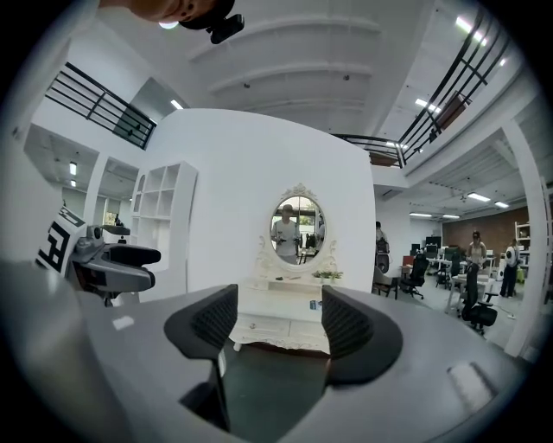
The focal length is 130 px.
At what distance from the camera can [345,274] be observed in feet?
3.113

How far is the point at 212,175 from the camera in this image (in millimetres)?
1369

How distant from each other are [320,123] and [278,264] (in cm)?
497.8

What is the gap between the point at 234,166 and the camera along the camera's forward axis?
1.307 metres

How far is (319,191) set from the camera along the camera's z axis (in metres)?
1.075

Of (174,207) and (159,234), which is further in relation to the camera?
(159,234)

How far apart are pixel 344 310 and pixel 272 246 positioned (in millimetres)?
1021

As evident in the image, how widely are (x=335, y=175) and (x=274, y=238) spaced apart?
2.562 feet

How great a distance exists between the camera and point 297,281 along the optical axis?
925mm

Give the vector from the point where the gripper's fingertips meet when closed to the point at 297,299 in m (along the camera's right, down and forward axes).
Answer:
(0.153, 0.466, 0.684)

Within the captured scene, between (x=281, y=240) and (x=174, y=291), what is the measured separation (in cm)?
130.1

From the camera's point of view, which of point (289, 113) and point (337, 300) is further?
point (289, 113)

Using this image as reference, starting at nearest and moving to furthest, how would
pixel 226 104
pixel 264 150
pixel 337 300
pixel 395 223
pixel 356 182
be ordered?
1. pixel 337 300
2. pixel 356 182
3. pixel 264 150
4. pixel 395 223
5. pixel 226 104

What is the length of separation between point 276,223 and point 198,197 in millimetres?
1005

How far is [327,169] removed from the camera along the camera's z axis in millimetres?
1091

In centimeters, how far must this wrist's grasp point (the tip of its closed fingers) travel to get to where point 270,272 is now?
100.7

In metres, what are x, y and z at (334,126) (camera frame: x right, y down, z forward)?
(2.071, -3.342, 3.754)

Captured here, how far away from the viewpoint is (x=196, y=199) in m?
1.387

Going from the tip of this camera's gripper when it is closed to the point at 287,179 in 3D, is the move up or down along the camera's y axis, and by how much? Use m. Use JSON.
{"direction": "up", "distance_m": 0.435}

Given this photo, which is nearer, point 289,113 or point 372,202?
point 372,202

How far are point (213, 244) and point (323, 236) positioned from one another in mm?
1052

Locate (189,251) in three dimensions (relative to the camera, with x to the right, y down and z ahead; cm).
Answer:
(-99.1, 33.8, 132.7)

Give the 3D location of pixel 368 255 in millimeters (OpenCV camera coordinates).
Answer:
(781, 283, 947)

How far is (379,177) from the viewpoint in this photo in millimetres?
2318

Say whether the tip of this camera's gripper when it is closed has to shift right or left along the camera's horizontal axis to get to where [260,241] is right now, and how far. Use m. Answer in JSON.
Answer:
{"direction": "left", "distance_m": 0.122}

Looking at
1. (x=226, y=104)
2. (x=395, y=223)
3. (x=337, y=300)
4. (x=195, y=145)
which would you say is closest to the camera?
(x=337, y=300)

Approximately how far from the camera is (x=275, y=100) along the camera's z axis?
354.1 centimetres
